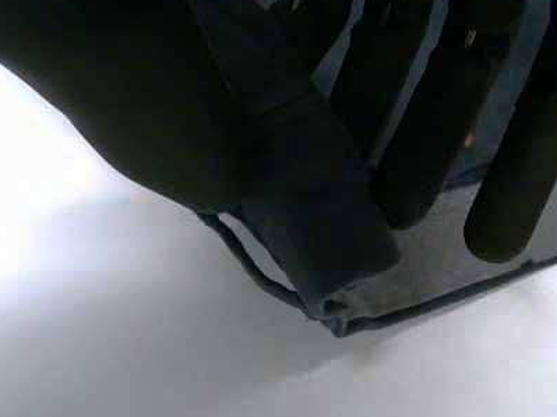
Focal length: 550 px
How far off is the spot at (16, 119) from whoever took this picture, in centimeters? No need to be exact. Depth: 19 cm.
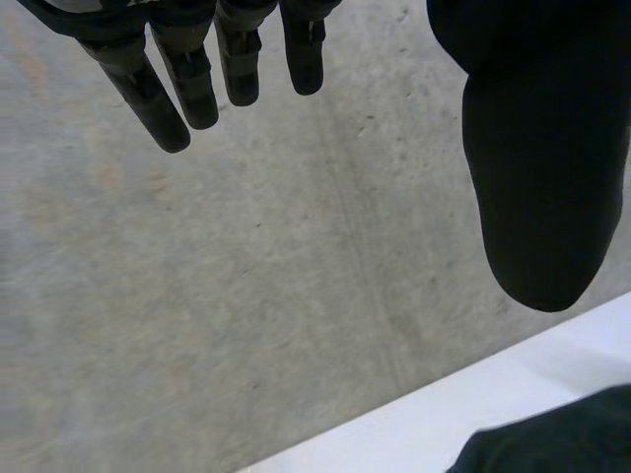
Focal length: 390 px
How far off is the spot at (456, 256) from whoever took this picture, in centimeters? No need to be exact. Depth: 63 cm.
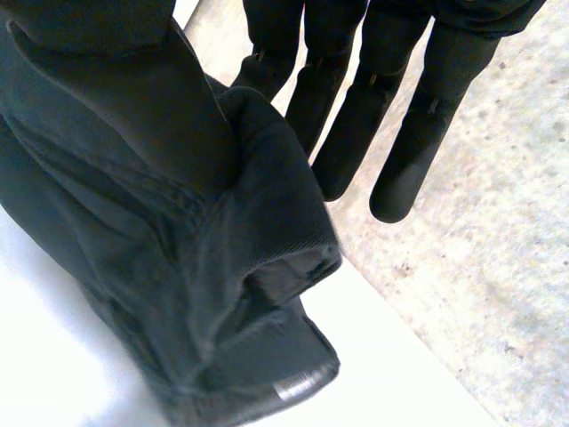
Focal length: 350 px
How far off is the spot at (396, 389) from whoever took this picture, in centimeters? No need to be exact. Depth: 47 cm.
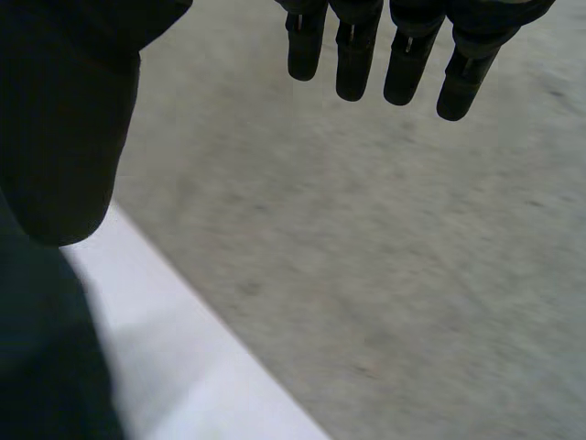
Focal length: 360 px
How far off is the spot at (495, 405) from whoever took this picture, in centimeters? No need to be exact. Depth: 50 cm.
